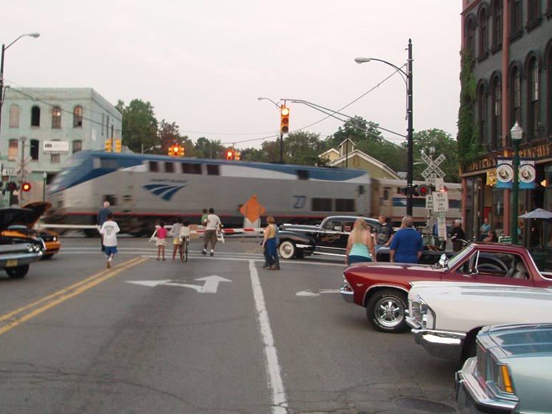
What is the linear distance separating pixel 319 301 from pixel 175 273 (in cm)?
575

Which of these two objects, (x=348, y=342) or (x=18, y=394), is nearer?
(x=18, y=394)

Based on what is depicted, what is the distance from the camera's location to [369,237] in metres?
14.2

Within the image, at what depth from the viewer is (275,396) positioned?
276 inches

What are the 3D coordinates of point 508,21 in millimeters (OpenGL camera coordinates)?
(9854, 7899, -30147)

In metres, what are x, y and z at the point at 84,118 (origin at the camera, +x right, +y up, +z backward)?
(-16.78, 7.80, -60.28)

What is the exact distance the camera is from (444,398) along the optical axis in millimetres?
7304

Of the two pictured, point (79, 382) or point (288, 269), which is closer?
point (79, 382)

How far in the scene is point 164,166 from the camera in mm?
36084

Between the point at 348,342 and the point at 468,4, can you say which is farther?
the point at 468,4

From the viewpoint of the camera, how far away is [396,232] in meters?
13.1

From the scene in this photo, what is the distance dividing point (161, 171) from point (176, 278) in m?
19.0

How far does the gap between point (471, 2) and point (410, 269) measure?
27268mm

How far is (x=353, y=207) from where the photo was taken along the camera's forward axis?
45531 millimetres

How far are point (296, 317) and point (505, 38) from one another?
22.2 m

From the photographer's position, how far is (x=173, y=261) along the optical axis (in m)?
22.4

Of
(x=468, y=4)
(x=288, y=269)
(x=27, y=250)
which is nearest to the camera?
(x=27, y=250)

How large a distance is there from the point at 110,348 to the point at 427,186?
2122 centimetres

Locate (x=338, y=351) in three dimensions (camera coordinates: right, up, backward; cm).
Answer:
(83, -194, -942)

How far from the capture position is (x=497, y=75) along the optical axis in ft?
103

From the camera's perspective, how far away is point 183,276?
18254 mm

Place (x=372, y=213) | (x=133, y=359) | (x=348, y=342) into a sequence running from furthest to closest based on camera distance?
(x=372, y=213) → (x=348, y=342) → (x=133, y=359)

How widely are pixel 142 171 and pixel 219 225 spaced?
7.62m
